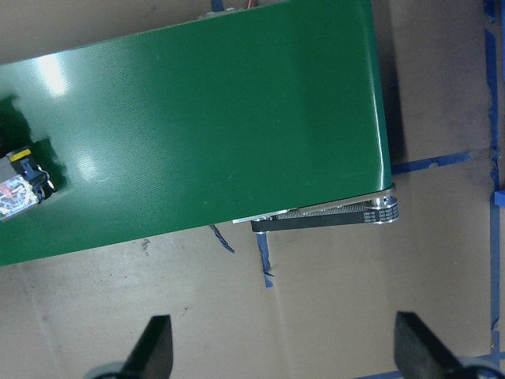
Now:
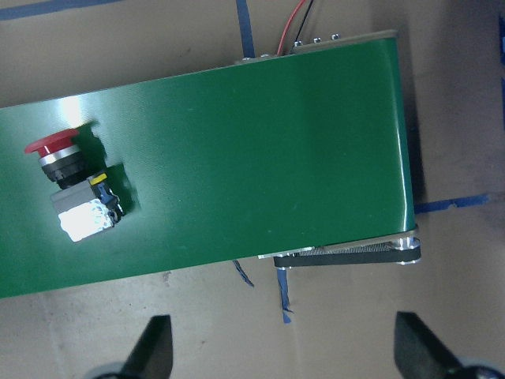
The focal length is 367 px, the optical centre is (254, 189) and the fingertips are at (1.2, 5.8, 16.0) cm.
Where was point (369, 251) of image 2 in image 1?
[346, 212]
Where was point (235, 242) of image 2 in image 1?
[208, 207]
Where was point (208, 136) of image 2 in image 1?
[176, 98]
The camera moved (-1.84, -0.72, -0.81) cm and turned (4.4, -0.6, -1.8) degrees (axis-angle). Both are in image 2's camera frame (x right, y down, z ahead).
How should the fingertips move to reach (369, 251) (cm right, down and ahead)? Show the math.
Match in image 1: (346, 212)
Lens distortion: small
Without the rotation = (346, 212) rotated by (-4.4, 0.6, 1.8) degrees = (350, 244)
Parallax in x = 350 - 369 = -19 px
Pixels from centre = 350 - 254 = 96 px
Depth = (focal length * move right - pixels from centre * move ahead) / parallax = (367 * (-1.84) - 96 * (-0.81)) / (-19) = (-675.28 - (-77.76)) / (-19) = -597.52 / (-19) = 31.4 cm
Right of the camera = (x - centre x) * depth / focal length = (369 - 254) * 31.4 / 367 = 9.8 cm
Down from the camera = (y - centre y) * depth / focal length = (251 - 189) * 31.4 / 367 = 5.3 cm
Offset = (right, down, depth) - fingertips = (9.8, 5.3, 31.4) - (1.2, 5.8, 16.0) = (8.6, -0.5, 15.4) cm
If I closed now, would that point be between the fingertips? no
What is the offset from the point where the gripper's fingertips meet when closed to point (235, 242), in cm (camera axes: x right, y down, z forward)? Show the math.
Match in image 1: (208, 207)
Lens distortion: small
Without the rotation = (208, 207) rotated by (-4.4, 0.6, 1.8) degrees = (211, 234)
Parallax in x = 211 - 235 = -24 px
Pixels from centre = 211 - 254 = -43 px
Depth = (focal length * move right - pixels from centre * move ahead) / parallax = (367 * (-1.84) - (-43) * (-0.81)) / (-24) = (-675.28 - 34.83) / (-24) = -710.11 / (-24) = 29.6 cm
Right of the camera = (x - centre x) * depth / focal length = (235 - 254) * 29.6 / 367 = -1.5 cm
Down from the camera = (y - centre y) * depth / focal length = (242 - 189) * 29.6 / 367 = 4.3 cm
Offset = (right, down, depth) - fingertips = (-1.5, 4.3, 29.6) - (1.2, 5.8, 16.0) = (-2.7, -1.5, 13.6) cm
If I closed now, would that point be between the fingertips? no
